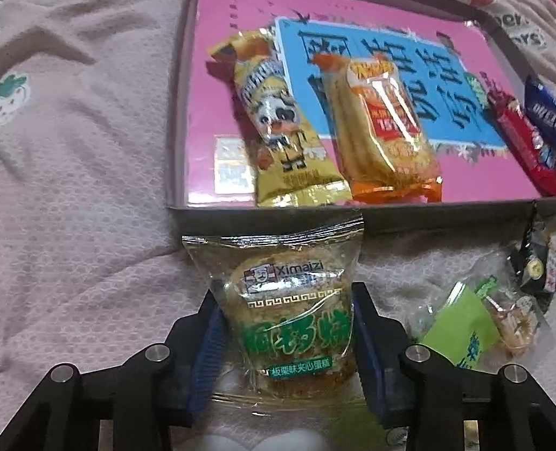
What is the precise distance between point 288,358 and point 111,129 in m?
0.13

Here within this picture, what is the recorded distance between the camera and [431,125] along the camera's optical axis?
0.633ft

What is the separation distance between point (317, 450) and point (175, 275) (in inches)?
3.71

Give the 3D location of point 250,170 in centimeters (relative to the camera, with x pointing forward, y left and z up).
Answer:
(15.7, 1.3, 2.6)

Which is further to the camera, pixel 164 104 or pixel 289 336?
pixel 164 104

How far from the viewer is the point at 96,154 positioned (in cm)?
13.9

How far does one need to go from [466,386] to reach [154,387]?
7.6cm

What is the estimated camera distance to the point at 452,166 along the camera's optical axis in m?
0.18

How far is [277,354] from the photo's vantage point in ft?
0.32

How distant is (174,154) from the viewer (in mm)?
128

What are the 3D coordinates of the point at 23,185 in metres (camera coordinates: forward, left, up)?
(0.127, 0.125, 0.017)

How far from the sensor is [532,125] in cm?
18.8

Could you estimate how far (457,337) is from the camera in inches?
4.37

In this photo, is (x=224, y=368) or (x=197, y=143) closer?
(x=224, y=368)

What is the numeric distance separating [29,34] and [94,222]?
0.16m

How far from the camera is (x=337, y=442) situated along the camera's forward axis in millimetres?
117

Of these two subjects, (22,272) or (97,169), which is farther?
(97,169)

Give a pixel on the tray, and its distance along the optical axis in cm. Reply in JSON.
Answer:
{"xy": [405, 216], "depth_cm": 13.7}
